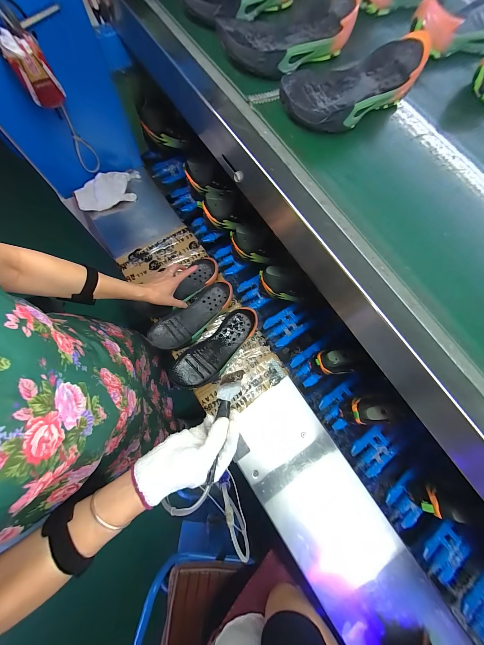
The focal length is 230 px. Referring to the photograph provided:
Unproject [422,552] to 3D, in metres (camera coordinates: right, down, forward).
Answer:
(0.460, 0.587, 0.590)

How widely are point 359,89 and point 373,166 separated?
0.453 feet

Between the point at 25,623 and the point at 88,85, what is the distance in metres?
2.395

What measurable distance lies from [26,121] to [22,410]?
780mm

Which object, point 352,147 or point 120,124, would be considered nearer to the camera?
point 352,147

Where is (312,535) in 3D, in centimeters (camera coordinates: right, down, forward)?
(32.1, 98.0, 105.8)

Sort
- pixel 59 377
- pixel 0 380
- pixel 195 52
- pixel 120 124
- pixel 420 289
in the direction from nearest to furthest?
pixel 0 380 → pixel 59 377 → pixel 420 289 → pixel 195 52 → pixel 120 124

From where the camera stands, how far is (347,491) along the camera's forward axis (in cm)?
113.7

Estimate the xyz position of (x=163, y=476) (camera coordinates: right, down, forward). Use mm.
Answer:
(-107, 208, 311)

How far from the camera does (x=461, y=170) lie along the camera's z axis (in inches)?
14.50

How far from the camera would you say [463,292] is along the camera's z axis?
0.996ft

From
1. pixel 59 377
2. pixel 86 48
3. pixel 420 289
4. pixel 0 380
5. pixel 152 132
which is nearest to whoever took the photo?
pixel 0 380

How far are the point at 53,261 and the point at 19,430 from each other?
33.0 cm

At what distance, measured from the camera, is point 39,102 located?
0.491 metres

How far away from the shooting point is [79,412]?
235 mm

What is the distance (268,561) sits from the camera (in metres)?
0.682

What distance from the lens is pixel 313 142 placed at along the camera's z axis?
364mm

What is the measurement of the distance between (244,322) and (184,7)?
60.3cm

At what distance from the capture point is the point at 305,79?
0.350 metres

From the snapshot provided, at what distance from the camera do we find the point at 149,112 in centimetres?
72.4

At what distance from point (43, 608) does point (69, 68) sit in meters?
2.404

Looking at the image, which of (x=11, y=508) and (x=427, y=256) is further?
(x=427, y=256)
